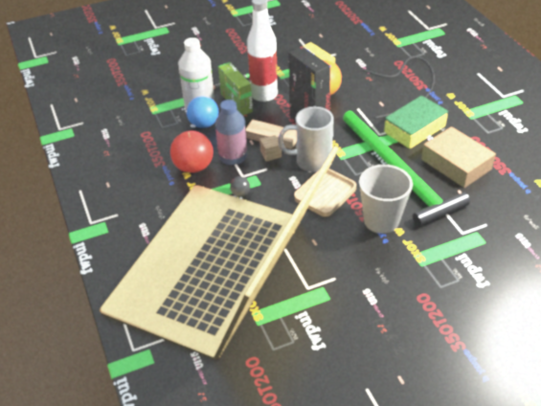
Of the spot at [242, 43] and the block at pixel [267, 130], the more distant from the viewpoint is the spot at [242, 43].
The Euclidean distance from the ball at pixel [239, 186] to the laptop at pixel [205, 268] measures 0.19 m.
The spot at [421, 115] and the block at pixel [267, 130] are 0.32 m apart.
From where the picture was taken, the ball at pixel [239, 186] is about 1.36 m away.
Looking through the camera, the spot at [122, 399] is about 1.09 m away.
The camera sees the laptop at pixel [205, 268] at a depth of 1.25 m.
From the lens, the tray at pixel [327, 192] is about 1.39 m away.
